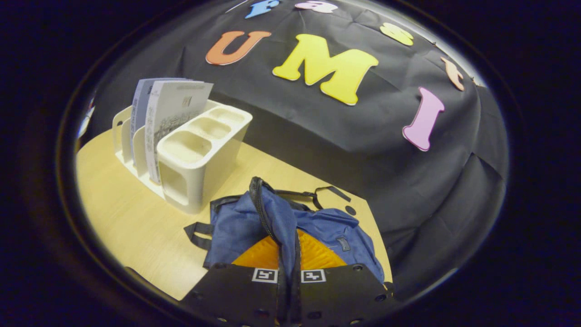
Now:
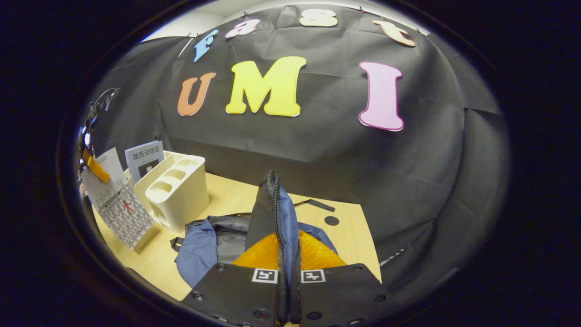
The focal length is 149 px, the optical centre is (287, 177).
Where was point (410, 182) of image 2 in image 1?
[413, 192]
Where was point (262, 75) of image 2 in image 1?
[330, 55]
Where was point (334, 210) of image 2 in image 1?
[350, 200]
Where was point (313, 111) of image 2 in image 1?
[367, 107]
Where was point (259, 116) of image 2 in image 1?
[311, 91]
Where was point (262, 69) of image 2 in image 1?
[332, 50]
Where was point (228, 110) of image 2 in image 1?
[276, 72]
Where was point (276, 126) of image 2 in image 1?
[326, 107]
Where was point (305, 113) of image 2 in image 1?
[359, 106]
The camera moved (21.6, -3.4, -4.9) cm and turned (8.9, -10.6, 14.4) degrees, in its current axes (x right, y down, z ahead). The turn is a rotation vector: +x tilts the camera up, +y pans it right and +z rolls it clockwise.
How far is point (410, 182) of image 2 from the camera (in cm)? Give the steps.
In image 1: (413, 192)
Lens distortion: too large to triangulate
Depth by eye ~ 44.0 cm
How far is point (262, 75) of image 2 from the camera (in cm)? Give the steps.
In image 1: (330, 55)
Lens distortion: too large to triangulate
Depth by eye ~ 48.5 cm
